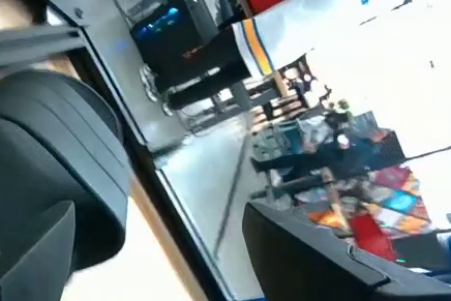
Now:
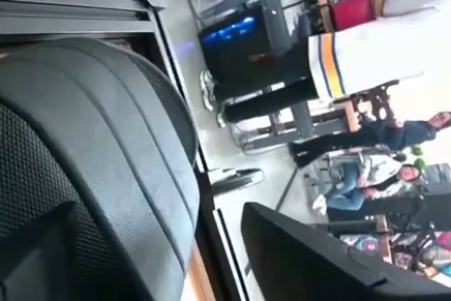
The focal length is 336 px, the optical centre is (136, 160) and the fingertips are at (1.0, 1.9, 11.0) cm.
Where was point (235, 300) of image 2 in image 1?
[197, 256]
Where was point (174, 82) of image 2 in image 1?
[109, 84]
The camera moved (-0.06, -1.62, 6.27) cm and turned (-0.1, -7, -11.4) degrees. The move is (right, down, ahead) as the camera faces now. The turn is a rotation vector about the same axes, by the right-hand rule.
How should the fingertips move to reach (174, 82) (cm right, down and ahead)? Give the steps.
In image 1: (109, 84)
Lens distortion: small, but the point shifts too little to triangulate reliably
Depth ≈ 21.4 cm
Right of the camera = (x - centre x) × depth / focal length = (174 - 136) × 21.4 / 336 = 2.4 cm
Down from the camera = (y - centre y) × depth / focal length = (82 - 160) × 21.4 / 336 = -5.0 cm
From the fingertips = (right, down, depth) - fingertips = (2.4, -5.0, 21.4) - (1.0, 1.9, 11.0) = (1.4, -6.9, 10.4) cm
Between the fingers? no
